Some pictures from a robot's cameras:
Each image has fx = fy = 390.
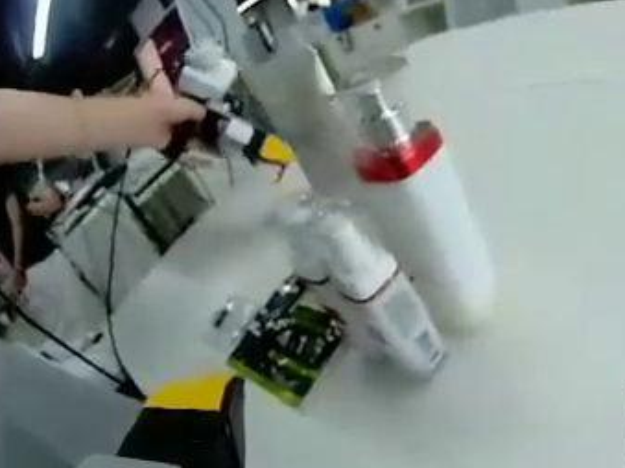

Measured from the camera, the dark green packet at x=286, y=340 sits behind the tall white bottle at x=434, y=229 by 130 mm.
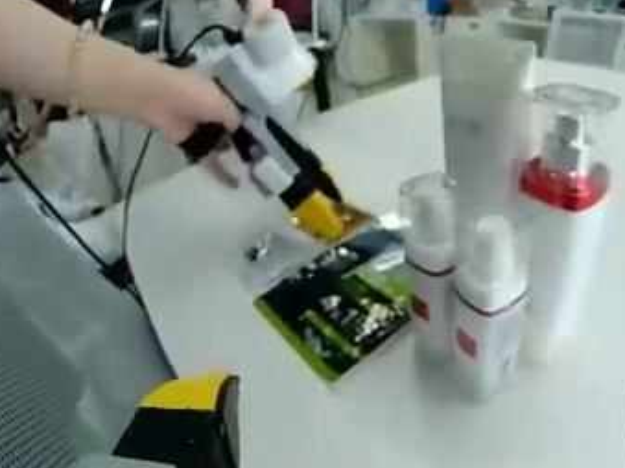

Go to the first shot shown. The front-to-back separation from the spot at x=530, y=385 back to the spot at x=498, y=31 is 588 mm.
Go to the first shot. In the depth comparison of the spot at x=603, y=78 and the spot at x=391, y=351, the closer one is the spot at x=391, y=351.
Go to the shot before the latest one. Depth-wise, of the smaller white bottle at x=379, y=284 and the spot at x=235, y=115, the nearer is the smaller white bottle at x=379, y=284.
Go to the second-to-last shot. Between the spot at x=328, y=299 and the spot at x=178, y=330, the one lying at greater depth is the spot at x=178, y=330.
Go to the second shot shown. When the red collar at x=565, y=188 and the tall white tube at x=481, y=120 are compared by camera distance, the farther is the tall white tube.
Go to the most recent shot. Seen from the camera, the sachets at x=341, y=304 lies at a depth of 291 mm.
